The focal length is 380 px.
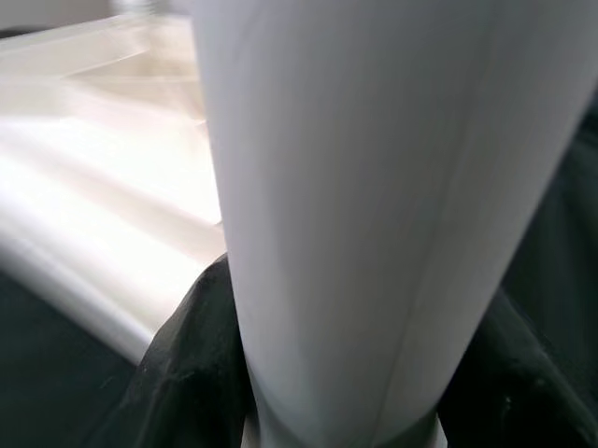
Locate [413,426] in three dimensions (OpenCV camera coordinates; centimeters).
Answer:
(1.9, 3.3, 6.1)

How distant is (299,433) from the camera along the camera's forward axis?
60 mm

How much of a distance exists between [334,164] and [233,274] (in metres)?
0.025

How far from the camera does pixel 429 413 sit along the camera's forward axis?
6.2cm

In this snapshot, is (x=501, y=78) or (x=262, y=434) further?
(x=262, y=434)

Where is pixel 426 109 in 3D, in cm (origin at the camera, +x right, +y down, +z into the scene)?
(1.6, -1.4, 4.7)

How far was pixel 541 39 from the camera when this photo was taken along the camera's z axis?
0.144ft

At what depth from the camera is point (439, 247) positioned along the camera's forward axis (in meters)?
0.056

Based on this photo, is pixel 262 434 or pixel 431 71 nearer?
pixel 431 71

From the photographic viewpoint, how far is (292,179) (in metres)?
0.055

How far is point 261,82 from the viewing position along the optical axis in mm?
51

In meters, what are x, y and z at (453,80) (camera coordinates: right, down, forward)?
(0.019, -0.017, 0.045)

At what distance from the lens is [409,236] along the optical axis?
0.180 feet

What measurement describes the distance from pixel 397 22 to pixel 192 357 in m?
0.053

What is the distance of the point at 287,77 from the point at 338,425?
51mm

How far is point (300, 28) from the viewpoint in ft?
0.148

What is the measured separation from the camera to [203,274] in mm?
70

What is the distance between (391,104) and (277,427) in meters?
0.054

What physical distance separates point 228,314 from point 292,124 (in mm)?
32
